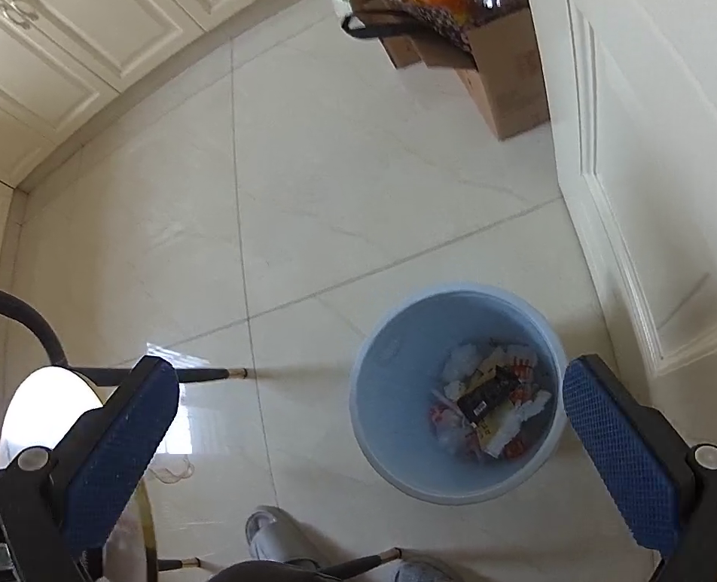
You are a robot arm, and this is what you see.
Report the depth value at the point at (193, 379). I'd say 32.4 in.
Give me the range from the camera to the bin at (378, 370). Estimated at 21.9 in.
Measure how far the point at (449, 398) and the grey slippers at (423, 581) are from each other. My estimate is 12.0 in.
